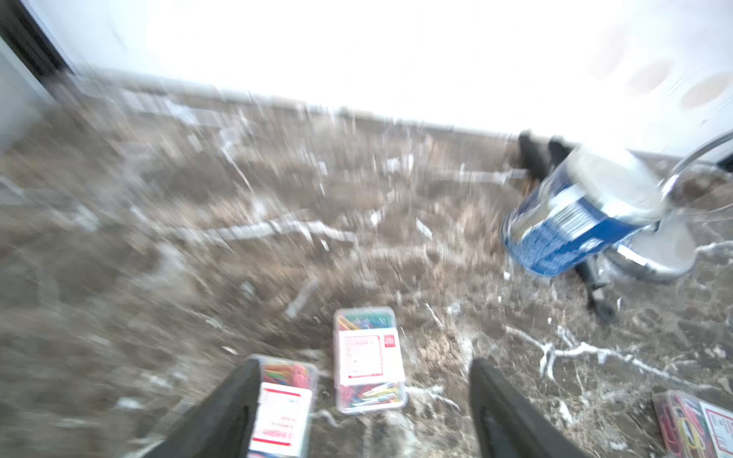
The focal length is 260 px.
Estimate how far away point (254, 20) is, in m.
0.337
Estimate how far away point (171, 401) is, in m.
0.189
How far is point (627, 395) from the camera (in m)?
0.243
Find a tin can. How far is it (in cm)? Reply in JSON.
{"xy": [596, 199], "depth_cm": 21.3}
